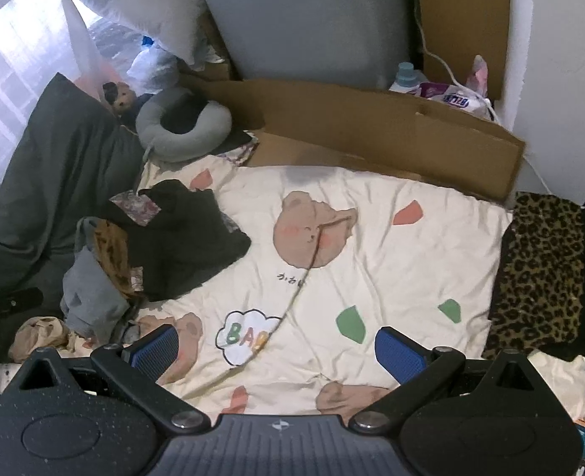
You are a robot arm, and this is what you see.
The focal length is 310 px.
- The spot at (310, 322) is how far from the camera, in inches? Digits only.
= 24.0
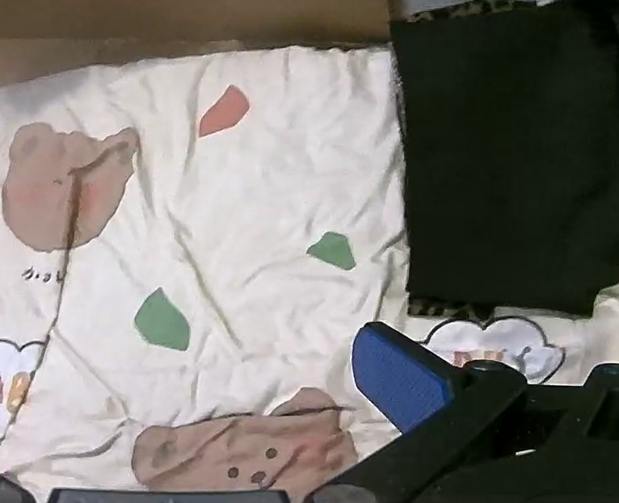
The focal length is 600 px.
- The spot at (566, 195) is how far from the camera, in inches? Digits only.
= 22.8
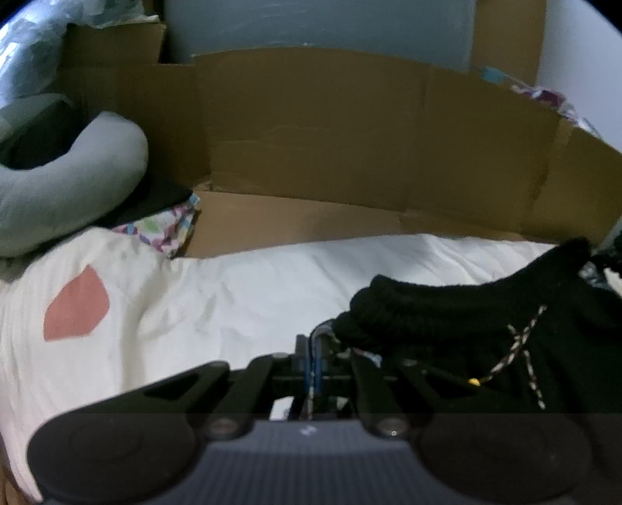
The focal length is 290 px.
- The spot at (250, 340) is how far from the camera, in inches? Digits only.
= 8.6
